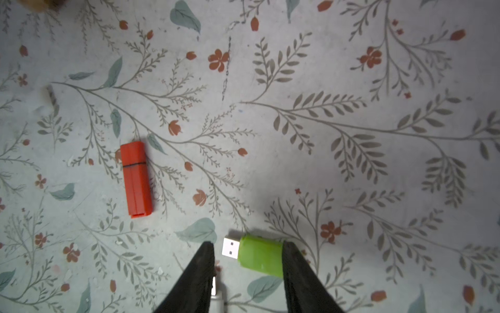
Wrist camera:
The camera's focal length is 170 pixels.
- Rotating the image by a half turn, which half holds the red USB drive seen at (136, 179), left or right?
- right
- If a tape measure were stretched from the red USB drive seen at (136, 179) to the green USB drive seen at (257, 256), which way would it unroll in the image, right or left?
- right
